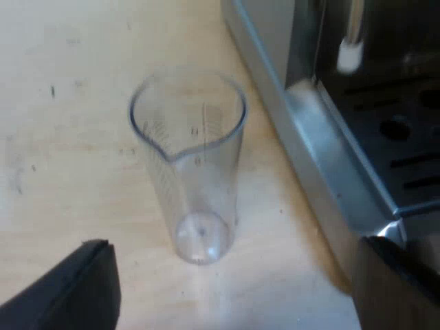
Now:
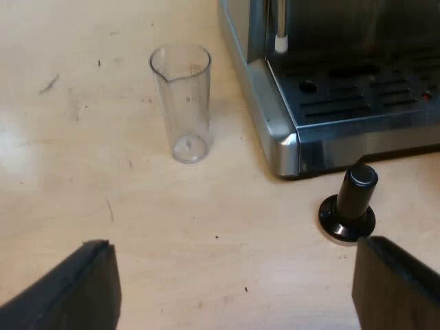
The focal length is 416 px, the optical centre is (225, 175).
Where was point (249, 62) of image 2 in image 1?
[288, 87]
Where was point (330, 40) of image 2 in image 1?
[415, 44]
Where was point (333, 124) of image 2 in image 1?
out of view
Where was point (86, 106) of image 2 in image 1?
[33, 167]
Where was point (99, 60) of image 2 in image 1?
[52, 87]
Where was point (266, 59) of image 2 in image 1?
[317, 78]
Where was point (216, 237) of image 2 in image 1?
out of view
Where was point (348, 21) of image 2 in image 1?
out of view
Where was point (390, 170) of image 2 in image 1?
out of view
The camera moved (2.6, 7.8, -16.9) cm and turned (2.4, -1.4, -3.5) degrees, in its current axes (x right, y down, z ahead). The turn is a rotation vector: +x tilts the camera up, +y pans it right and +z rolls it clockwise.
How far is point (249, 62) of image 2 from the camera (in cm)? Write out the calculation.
Same point in image 1: (288, 87)
Lens distortion: small
With the camera's turn undone = (288, 87) rotated by (-2.4, 1.4, 3.5) degrees = (303, 109)
Shift in x = 303 - 249 = 54 px
Pixels from centre = 303 - 225 = 78 px
Depth = (focal length * move right - pixels from centre * move ahead) / shift = (416 * 2.6 - 78 * (-16.9)) / 54 = (1081.6 - (-1318.2)) / 54 = 2399.8 / 54 = 44.4 cm
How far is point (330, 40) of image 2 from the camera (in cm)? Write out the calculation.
Same point in image 1: (415, 44)
Lens distortion: small
With the camera's turn undone = (415, 44) rotated by (-2.4, 1.4, 3.5) degrees = (432, 74)
Shift in x = 432 - 330 = 102 px
Pixels from centre = 432 - 225 = 207 px
Depth = (focal length * move right - pixels from centre * move ahead) / shift = (416 * 2.6 - 207 * (-16.9)) / 102 = (1081.6 - (-3498.3)) / 102 = 4579.9 / 102 = 44.9 cm
